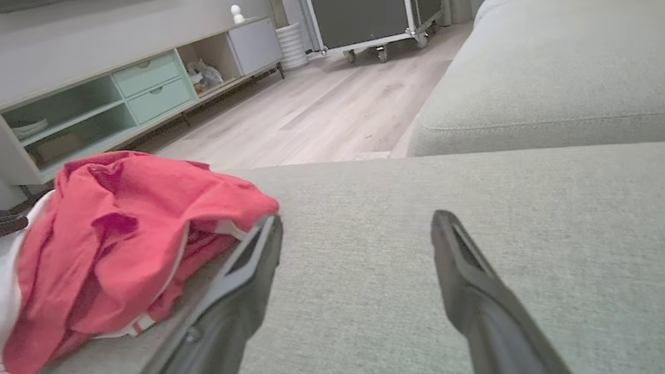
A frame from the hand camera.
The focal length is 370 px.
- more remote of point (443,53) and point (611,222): point (443,53)
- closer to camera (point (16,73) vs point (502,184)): point (502,184)
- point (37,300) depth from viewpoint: 0.256m
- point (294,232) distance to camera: 0.303m
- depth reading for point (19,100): 1.668m
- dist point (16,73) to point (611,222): 2.430m
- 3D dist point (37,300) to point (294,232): 0.182m
